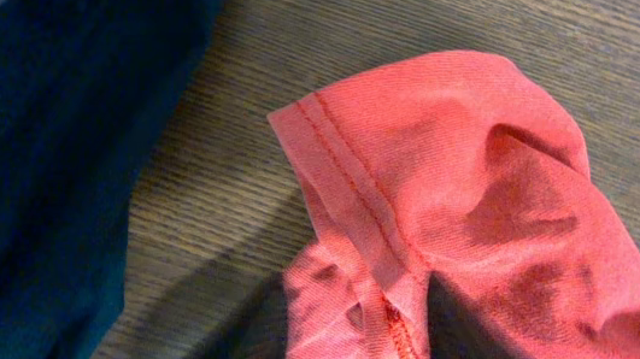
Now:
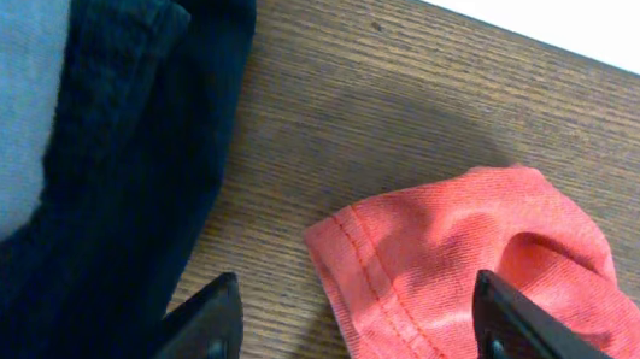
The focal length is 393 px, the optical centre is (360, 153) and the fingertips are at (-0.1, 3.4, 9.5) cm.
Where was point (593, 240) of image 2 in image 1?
[565, 128]
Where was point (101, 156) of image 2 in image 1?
out of view
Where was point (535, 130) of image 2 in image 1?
[530, 28]
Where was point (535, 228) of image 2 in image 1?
[506, 115]
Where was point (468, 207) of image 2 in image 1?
[431, 88]
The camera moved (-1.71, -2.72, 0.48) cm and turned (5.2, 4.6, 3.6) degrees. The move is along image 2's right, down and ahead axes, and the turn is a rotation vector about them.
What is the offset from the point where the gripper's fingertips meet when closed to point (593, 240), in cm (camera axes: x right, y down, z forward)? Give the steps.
In image 1: (565, 128)
Lens distortion: small
With the camera's turn undone = (565, 128) rotated by (-5.2, -4.6, -3.6) degrees = (525, 153)
Disparity in y = 153 - 240 = -87 px
Pixels from centre = 153 - 153 = 0 px
Depth = (focal length * move down - pixels from centre * move ahead) / disparity = (393 * (-2.72) - 0 * 0.48) / (-87) = (-1068.96 - 0) / (-87) = -1068.96 / (-87) = 12.3 cm
Right of the camera = (x - centre x) * depth / focal length = (593 - 360) * 12.3 / 393 = 7.3 cm
Down from the camera = (y - centre y) * depth / focal length = (240 - 153) * 12.3 / 393 = 2.7 cm
Offset = (right, down, depth) - fingertips = (7.3, 2.7, 12.3) - (-0.1, 3.4, 9.5) = (7.4, -0.7, 2.8) cm
Would closing now pinch that exact spot? no
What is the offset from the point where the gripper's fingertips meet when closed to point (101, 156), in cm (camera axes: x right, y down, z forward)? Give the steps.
In image 1: out of view, so can't triangulate
Estimated depth: about 8.6 cm
Right of the camera = (x - centre x) * depth / focal length = (101 - 360) * 8.6 / 393 = -5.7 cm
Down from the camera = (y - centre y) * depth / focal length = (156 - 153) * 8.6 / 393 = 0.1 cm
Offset = (right, down, depth) - fingertips = (-5.7, 0.1, 8.6) - (-0.1, 3.4, 9.5) = (-5.6, -3.3, -0.9) cm
Would closing now pinch that exact spot? no
